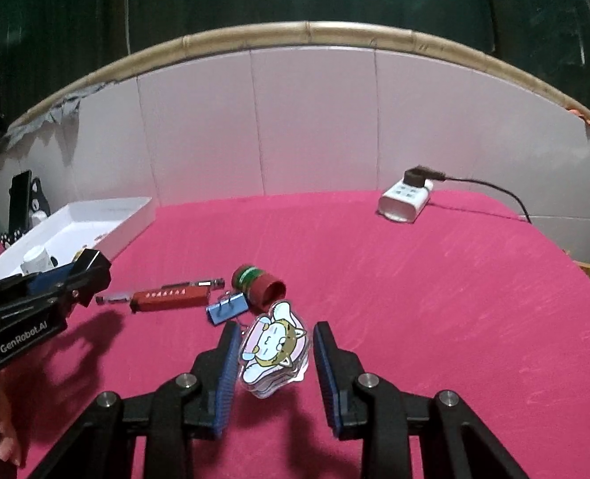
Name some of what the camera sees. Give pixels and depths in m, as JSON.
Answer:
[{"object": "blue binder clip", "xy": [226, 308], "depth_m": 0.209}, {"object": "white tray", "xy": [102, 219], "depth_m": 0.414}, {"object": "green-and-red cylinder", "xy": [257, 286], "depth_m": 0.211}, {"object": "red box", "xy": [171, 299], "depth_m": 0.221}, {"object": "cartoon cat charm", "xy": [275, 350], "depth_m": 0.100}]

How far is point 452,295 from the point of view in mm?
221

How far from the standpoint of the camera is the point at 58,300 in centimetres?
10.8

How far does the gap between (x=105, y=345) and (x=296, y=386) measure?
0.170 metres

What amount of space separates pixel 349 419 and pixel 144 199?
17.02 inches

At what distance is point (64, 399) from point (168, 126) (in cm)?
41.0

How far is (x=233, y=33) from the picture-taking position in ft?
1.148

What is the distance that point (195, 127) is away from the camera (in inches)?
15.50

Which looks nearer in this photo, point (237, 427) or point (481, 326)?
point (237, 427)

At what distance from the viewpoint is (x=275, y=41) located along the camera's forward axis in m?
0.367

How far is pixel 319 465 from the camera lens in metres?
0.110

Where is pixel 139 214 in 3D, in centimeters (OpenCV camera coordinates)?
(-22.2, -4.0, 34.7)

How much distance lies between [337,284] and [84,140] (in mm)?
511

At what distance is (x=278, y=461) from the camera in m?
0.113

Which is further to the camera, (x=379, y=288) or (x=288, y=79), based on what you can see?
(x=288, y=79)

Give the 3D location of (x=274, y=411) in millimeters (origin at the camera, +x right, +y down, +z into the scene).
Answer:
(-11, 105, 143)

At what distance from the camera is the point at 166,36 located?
462 millimetres

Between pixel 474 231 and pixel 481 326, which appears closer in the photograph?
pixel 481 326
